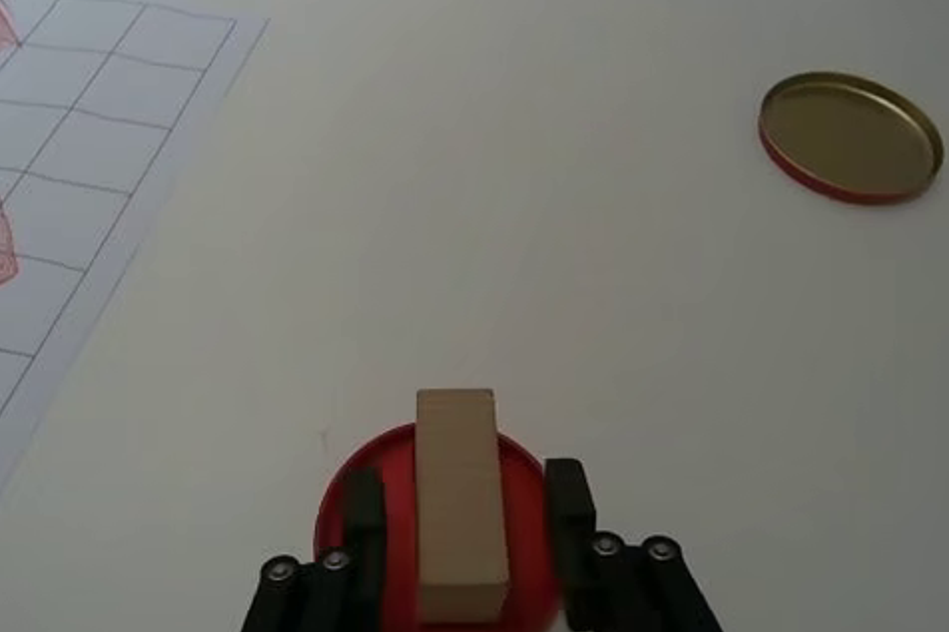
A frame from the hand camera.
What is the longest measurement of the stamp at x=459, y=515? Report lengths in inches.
around 1.9 inches

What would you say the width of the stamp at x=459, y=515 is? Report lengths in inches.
around 0.7 inches

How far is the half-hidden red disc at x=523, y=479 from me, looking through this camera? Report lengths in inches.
around 8.2 inches

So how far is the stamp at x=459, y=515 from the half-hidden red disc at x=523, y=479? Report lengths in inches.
around 2.0 inches

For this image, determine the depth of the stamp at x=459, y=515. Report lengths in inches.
around 6.3 inches

